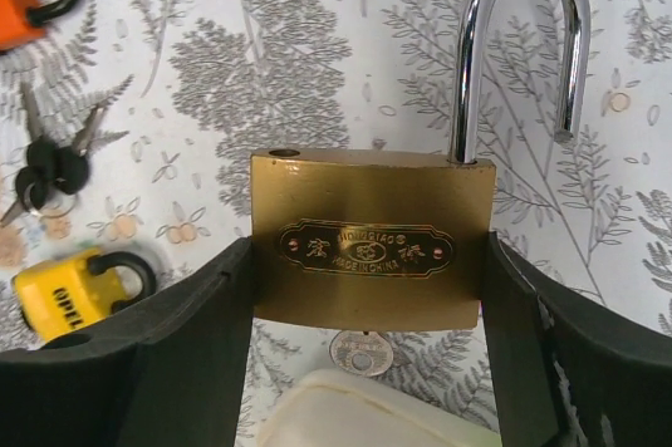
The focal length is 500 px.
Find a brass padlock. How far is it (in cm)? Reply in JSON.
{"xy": [369, 239], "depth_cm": 13.2}
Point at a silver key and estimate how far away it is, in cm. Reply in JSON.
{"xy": [84, 136], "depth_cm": 24.8}
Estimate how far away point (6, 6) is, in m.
0.226
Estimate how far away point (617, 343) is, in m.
0.073
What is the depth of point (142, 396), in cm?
6.9
